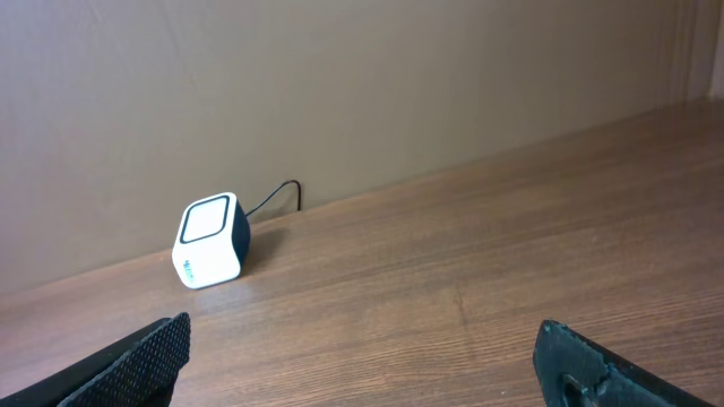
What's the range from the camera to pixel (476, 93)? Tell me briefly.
The camera is 575 millimetres from pixel (476, 93).
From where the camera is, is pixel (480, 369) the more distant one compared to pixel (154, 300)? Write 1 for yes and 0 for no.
0
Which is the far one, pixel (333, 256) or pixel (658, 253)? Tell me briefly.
Pixel (333, 256) is the farther one.
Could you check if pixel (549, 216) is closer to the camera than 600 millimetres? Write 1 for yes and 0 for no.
1
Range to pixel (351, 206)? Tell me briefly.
It's 611 millimetres away.
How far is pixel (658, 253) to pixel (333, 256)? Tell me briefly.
Roughly 348 millimetres.
